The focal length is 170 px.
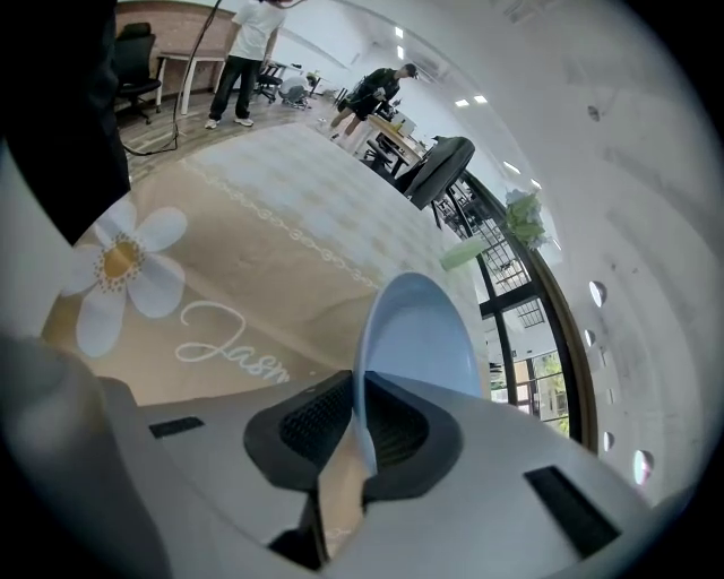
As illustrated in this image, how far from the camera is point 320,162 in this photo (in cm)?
34.1

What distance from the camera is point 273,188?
0.226 m

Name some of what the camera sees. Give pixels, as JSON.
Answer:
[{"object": "blue plate", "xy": [419, 329]}]

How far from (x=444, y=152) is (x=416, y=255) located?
1067 millimetres

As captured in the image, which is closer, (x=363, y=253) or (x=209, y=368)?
(x=209, y=368)

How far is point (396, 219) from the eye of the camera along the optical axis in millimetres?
412

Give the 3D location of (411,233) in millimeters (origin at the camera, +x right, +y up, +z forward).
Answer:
(130, 143, 426)

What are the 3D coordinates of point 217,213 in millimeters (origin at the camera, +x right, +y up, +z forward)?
(-175, 91, 161)

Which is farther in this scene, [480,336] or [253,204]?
[480,336]

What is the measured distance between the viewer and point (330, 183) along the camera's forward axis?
32.0 cm

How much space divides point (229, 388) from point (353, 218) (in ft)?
1.010

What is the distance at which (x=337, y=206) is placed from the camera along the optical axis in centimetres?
29.7

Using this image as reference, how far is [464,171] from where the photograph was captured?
43.27 inches

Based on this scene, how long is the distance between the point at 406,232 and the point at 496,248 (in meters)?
4.826

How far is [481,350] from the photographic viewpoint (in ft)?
1.309

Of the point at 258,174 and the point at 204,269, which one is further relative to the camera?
the point at 258,174

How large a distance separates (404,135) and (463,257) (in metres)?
2.411

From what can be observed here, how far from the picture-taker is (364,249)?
0.287 m
